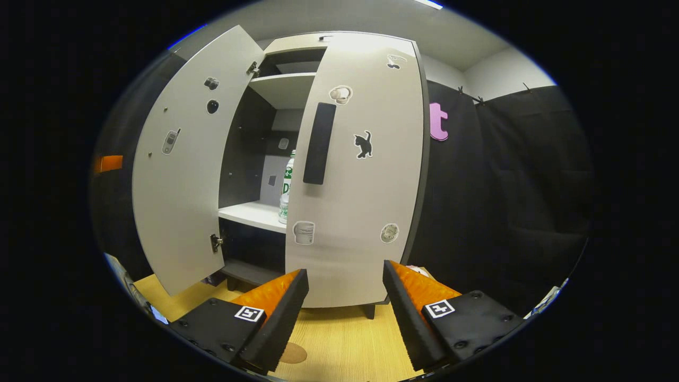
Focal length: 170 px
camera distance difference the surface at column 432, row 185 vs the surface at column 374, row 175 (cm) = 47.5
estimated depth of the surface at column 252, row 175 (cm) = 57.1
depth to the surface at column 297, row 217 (cm) = 34.7
the surface at column 332, row 262 depth (from camera) (cm) = 36.2
camera range to the surface at column 258, row 249 (cm) = 59.8
